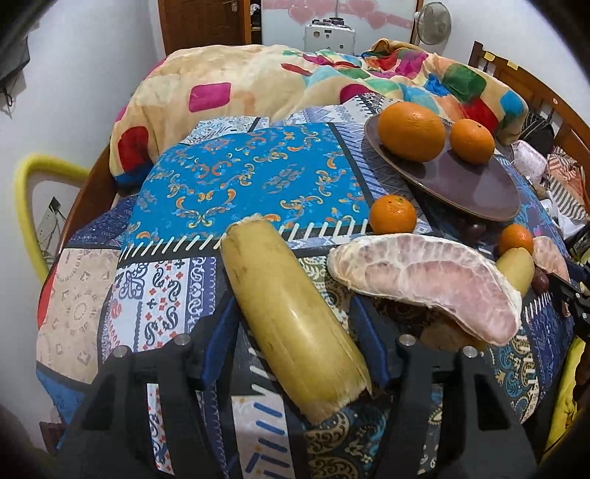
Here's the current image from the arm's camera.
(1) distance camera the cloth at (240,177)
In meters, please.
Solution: 0.186 meters, roughly.
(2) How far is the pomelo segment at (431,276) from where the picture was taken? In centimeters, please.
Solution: It's about 9.4 centimeters away.
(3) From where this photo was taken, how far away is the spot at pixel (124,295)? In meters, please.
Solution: The spot at pixel (124,295) sits about 0.121 meters away.
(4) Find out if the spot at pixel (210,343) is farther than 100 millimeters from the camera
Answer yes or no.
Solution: no
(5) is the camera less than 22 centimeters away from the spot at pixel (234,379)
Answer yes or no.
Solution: yes
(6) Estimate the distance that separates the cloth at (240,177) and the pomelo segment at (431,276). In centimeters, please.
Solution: It comes to 16.2 centimeters.
